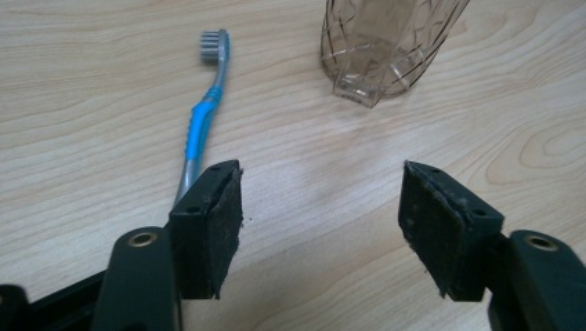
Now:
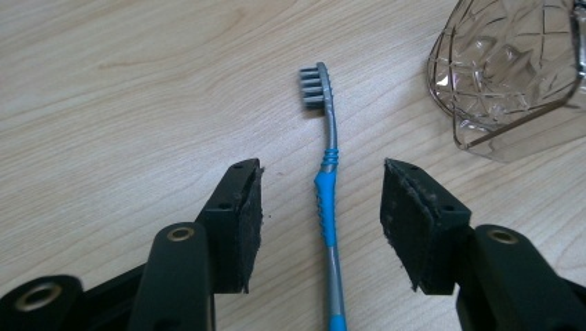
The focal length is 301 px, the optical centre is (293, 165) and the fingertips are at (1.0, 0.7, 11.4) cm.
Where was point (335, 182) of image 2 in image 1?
[211, 111]
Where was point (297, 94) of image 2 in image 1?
[199, 54]
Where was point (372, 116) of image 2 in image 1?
[265, 76]
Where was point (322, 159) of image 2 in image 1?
[205, 93]
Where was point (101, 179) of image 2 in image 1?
out of view
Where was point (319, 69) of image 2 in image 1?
[220, 32]
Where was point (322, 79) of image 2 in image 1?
[220, 39]
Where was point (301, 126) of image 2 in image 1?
[196, 75]
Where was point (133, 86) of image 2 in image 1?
[39, 29]
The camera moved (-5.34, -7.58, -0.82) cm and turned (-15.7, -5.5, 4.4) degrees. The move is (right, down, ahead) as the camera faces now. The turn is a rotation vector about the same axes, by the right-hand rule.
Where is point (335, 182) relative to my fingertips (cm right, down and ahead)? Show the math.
Same point in image 1: (211, 111)
Lens distortion: small
Corrected for the turn = (211, 111) rotated by (15.7, 5.5, -4.4) degrees = (228, 28)
Parallax in y = 28 - 182 = -154 px
Pixels from centre = 28 - 165 = -137 px
Depth = (focal length * move down - pixels from centre * move ahead) / parallax = (301 * (-7.58) - (-137) * (-0.82)) / (-154) = (-2281.58 - 112.34) / (-154) = -2393.92 / (-154) = 15.5 cm
Right of the camera = (x - centre x) * depth / focal length = (335 - 293) * 15.5 / 301 = 2.2 cm
Down from the camera = (y - centre y) * depth / focal length = (182 - 165) * 15.5 / 301 = 0.9 cm
Offset = (right, down, depth) - fingertips = (2.2, 0.9, 15.5) - (1.0, 0.7, 11.4) = (1.2, 0.2, 4.1) cm
Would closing now pinch that exact spot? no
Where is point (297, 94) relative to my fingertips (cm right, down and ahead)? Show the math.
Same point in image 1: (199, 54)
Lens distortion: small
Corrected for the turn = (199, 54) rotated by (15.7, 5.5, -4.4) degrees = (206, -40)
Parallax in y = -40 - 94 = -134 px
Pixels from centre = -40 - 165 = -205 px
Depth = (focal length * move down - pixels from centre * move ahead) / parallax = (301 * (-7.58) - (-205) * (-0.82)) / (-134) = (-2281.58 - 168.1) / (-134) = -2449.68 / (-134) = 18.3 cm
Right of the camera = (x - centre x) * depth / focal length = (297 - 293) * 18.3 / 301 = 0.2 cm
Down from the camera = (y - centre y) * depth / focal length = (94 - 165) * 18.3 / 301 = -4.3 cm
Offset = (right, down, depth) - fingertips = (0.2, -4.3, 18.3) - (1.0, 0.7, 11.4) = (-0.8, -5.0, 6.9) cm
Would closing now pinch that exact spot? no
